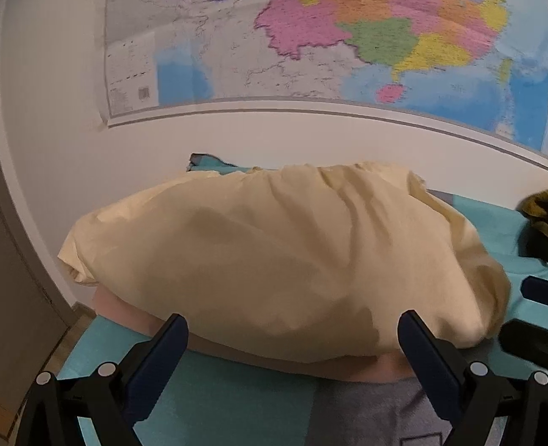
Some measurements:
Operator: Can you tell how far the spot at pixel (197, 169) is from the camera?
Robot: Approximately 15.9 in.
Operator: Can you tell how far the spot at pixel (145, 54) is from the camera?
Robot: Approximately 12.9 in.
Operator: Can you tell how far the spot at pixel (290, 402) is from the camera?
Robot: Approximately 5.9 in.
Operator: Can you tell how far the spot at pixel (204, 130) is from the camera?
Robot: Approximately 15.0 in.
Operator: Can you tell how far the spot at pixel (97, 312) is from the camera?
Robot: Approximately 8.4 in.
